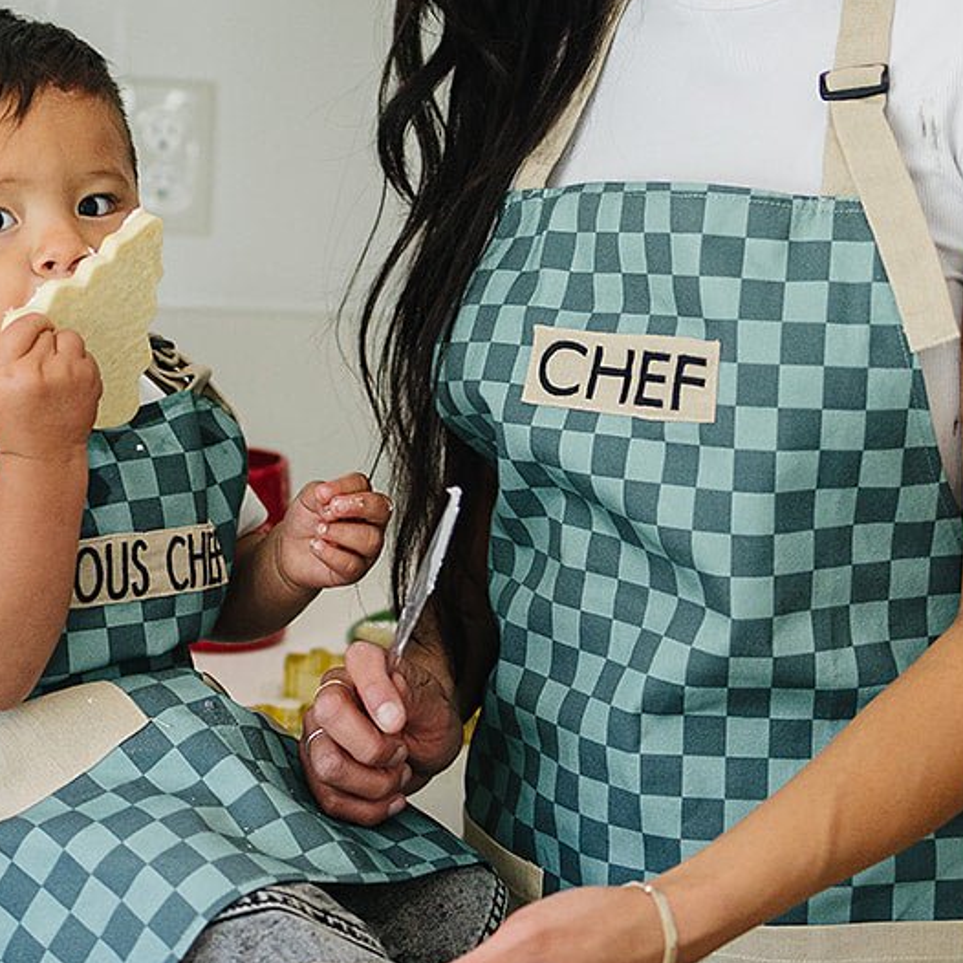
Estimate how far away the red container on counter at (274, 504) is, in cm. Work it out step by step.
Edge pixels: (285, 455), (230, 655)
True size ≈ 14.6 cm
Apparent size = sqrt((285 - 230)^2 + (655 - 455)^2) = 207 px
Focal length ≈ 2610 px
Distance from the camera = focal length * true size / apparent size = 2610 * 14.6 / 207 = 184.1 cm
